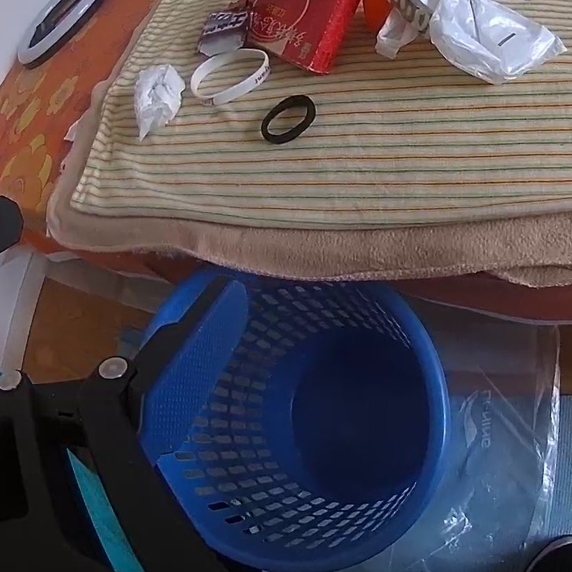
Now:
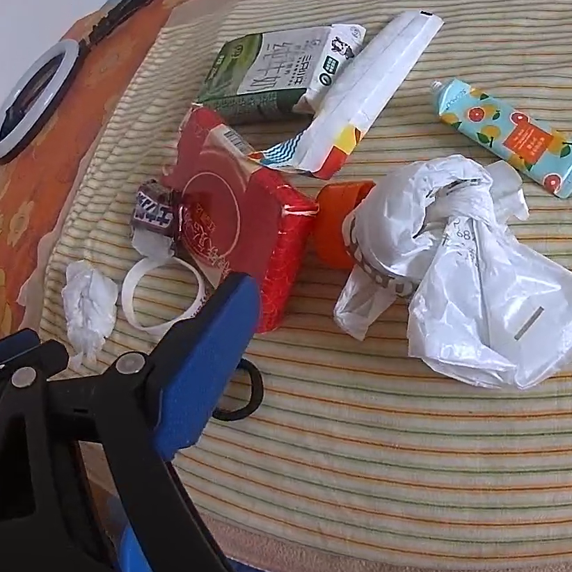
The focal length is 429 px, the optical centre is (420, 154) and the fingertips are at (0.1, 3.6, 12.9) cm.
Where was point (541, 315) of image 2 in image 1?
[514, 36]
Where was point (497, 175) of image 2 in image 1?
out of view
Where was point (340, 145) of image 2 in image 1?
out of view
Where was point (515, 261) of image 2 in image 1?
[494, 8]
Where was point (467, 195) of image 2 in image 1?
out of view
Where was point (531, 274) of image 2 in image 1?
[507, 16]
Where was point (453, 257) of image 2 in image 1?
out of view
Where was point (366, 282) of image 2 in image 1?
[399, 21]
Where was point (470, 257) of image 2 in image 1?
out of view
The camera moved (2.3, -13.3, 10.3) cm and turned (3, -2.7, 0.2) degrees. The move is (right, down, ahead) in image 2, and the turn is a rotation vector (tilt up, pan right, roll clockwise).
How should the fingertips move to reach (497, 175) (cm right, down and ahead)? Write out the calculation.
Match in image 1: out of view, so can't triangulate
Estimated depth ≈ 21.1 cm
Right of the camera = (x − centre x) × depth / focal length = (497 − 420) × 21.1 / 429 = 3.8 cm
Down from the camera = (y − centre y) × depth / focal length = (175 − 154) × 21.1 / 429 = 1.0 cm
Offset = (right, down, depth) − fingertips = (3.8, 1.0, 21.1) − (0.1, 3.6, 12.9) = (3.7, -2.6, 8.2) cm
Between the fingers? no
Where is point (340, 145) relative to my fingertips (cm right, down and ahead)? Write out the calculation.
Match in image 1: out of view, so can't triangulate
Estimated depth ≈ 23.3 cm
Right of the camera = (x − centre x) × depth / focal length = (340 − 420) × 23.3 / 429 = -4.3 cm
Down from the camera = (y − centre y) × depth / focal length = (145 − 154) × 23.3 / 429 = -0.5 cm
Offset = (right, down, depth) − fingertips = (-4.3, -0.5, 23.3) − (0.1, 3.6, 12.9) = (-4.4, -4.1, 10.4) cm
Between the fingers? no
